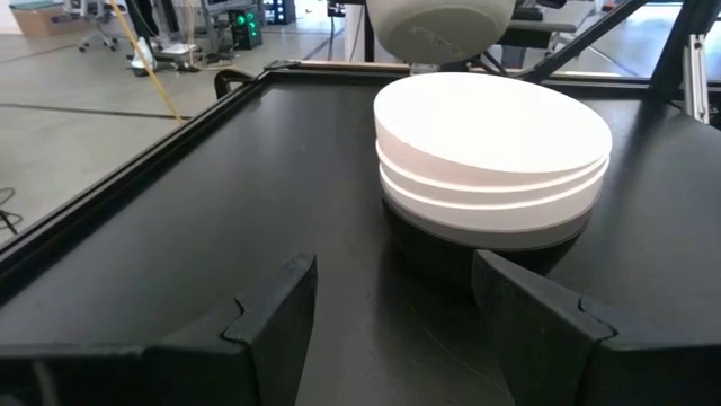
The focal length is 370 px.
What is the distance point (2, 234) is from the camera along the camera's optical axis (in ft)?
5.856

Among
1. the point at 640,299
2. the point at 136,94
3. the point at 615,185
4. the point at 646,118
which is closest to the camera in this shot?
the point at 640,299

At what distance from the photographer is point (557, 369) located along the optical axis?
6.8 centimetres

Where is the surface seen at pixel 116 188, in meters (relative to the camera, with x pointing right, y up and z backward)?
(-0.264, 0.019, -0.386)

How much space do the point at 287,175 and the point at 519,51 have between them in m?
0.894

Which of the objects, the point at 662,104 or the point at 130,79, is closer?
the point at 662,104

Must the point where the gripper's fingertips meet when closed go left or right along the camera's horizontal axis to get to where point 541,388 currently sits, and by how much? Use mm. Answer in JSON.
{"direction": "right", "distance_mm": 26}

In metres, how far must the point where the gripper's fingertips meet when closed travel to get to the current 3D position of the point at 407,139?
0.133

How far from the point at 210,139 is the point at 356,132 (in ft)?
0.673

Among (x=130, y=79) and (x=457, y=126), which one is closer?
(x=457, y=126)

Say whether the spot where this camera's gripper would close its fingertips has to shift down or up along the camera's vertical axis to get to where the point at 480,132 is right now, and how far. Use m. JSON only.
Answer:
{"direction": "up", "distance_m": 0.070}

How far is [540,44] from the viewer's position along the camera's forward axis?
0.963 m

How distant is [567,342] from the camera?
0.212 ft

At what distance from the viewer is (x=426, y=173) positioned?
22.2 cm

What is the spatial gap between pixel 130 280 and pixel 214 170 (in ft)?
0.582

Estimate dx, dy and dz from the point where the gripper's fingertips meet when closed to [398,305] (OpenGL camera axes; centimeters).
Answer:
(1.6, -5.4, -15.9)

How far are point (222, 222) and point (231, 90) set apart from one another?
39.0 centimetres

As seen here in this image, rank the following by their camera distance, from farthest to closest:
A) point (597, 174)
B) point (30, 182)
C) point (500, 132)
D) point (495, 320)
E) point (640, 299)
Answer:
point (30, 182) → point (640, 299) → point (500, 132) → point (597, 174) → point (495, 320)

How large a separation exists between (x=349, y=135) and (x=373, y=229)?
21.0cm

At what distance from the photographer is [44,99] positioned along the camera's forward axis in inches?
135.25

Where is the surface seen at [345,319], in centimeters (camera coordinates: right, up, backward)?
(-1.3, -8.0, -25.9)

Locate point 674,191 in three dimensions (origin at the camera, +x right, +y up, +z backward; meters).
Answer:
(0.336, 0.016, -0.389)

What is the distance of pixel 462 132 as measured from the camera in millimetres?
251

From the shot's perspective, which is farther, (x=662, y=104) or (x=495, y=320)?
(x=662, y=104)

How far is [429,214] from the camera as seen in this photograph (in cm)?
23.5

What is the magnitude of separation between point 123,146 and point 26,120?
1.195m

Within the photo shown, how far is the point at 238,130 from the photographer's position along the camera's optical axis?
532mm
